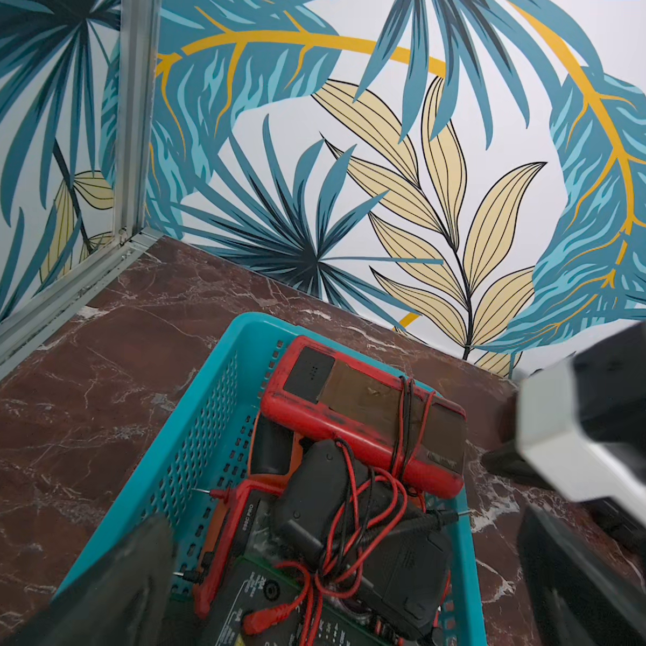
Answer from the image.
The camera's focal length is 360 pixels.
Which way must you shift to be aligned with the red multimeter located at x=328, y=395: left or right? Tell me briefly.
The red multimeter located at x=328, y=395 is positioned to the gripper's left.
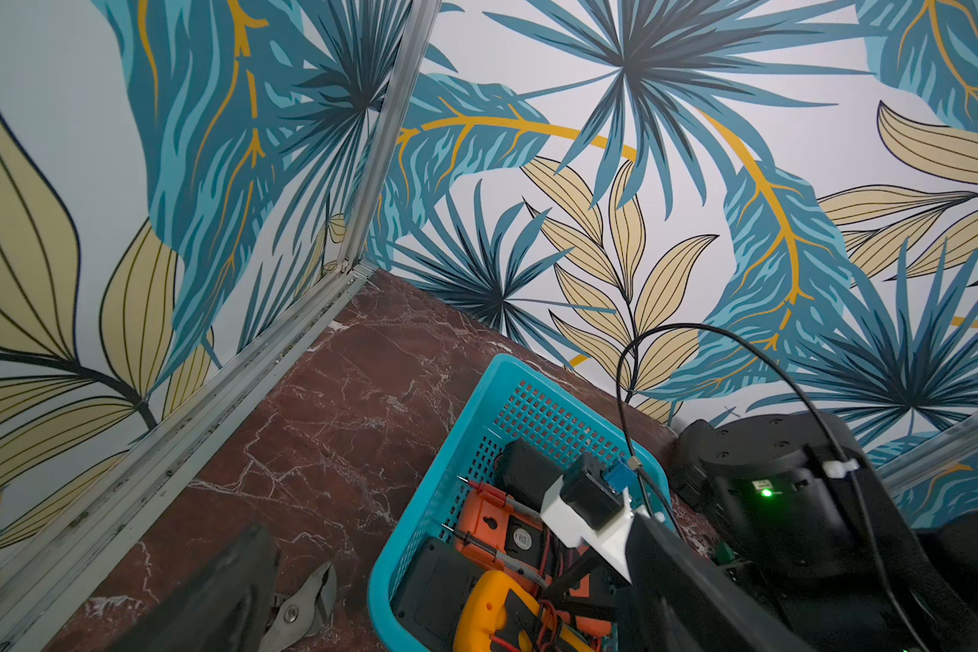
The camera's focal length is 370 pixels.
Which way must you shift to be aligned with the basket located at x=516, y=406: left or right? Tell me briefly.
The basket located at x=516, y=406 is positioned to the gripper's right.
